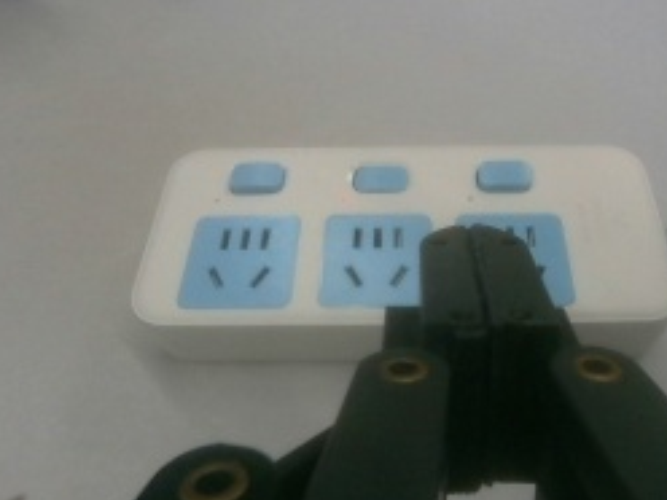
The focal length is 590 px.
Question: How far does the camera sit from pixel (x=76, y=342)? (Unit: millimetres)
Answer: Roughly 213 mm.

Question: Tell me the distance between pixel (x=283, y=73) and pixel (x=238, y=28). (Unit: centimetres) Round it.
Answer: ~4 cm

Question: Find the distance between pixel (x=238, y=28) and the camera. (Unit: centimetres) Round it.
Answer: About 30 cm.

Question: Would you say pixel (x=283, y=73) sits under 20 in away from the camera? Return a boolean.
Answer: True

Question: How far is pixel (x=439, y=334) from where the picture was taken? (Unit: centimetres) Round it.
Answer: Looks like 8 cm.

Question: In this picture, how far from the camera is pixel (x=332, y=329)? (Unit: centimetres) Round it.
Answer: It's 17 cm away.

